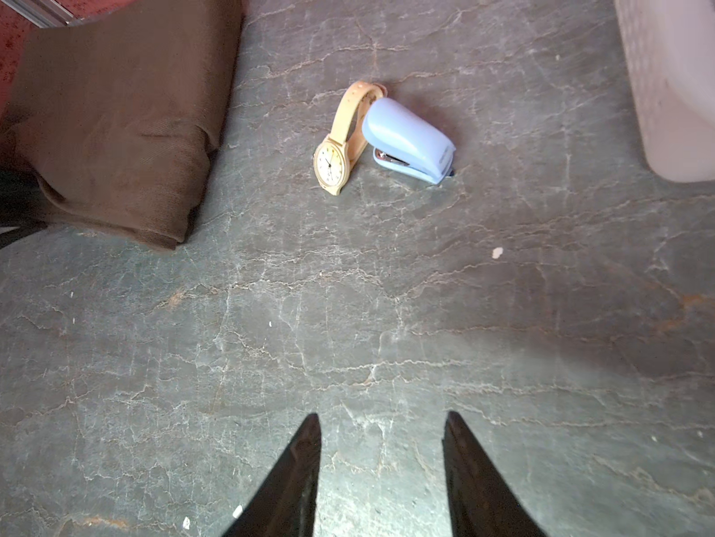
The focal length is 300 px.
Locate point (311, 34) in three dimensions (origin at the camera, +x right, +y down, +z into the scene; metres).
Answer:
(-0.042, -0.206, 0.282)

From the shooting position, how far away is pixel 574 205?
6.64 inches

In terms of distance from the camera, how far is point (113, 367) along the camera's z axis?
0.30m

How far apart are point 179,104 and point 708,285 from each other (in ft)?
1.28

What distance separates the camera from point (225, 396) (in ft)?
0.80

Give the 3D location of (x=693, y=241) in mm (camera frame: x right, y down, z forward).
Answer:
(174, -13, 144)

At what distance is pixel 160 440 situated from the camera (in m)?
0.26

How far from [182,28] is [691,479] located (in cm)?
46.6

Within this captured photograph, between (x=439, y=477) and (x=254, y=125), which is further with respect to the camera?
(x=254, y=125)

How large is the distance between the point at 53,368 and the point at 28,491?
103 mm

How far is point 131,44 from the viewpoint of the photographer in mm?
327

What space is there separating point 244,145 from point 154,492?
27.9 centimetres

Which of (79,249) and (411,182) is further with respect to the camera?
(79,249)

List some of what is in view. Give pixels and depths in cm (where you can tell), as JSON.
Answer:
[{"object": "stapler", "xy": [409, 139], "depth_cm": 17.9}, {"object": "wristwatch", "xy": [330, 162], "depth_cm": 22.2}, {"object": "folded trousers", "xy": [116, 130], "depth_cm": 30.4}, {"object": "basket", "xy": [697, 117]}]

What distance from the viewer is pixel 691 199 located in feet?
0.48

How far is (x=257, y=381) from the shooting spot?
233 millimetres

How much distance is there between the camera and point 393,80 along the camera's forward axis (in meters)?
0.24

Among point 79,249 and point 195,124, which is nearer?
point 195,124
